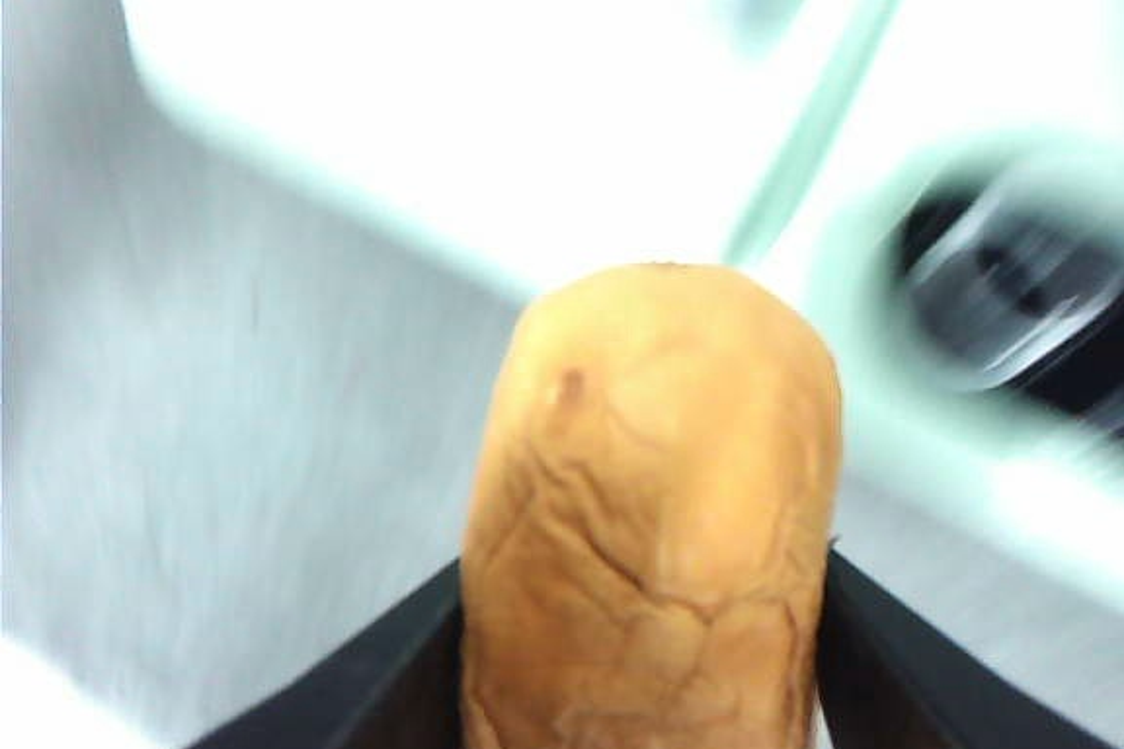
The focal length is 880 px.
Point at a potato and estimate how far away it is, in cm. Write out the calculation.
Position in the image: (648, 533)
Edge pixels: (463, 551), (824, 556)
Apparent size = √((824 - 463)² + (556 - 551)²) = 361 px
True size ≈ 4.3 cm
Distance from the camera = focal length × true size / apparent size = 880 × 4.3 / 361 = 10.5 cm
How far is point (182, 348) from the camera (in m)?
0.315
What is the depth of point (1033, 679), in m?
0.256
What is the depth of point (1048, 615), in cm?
25.5
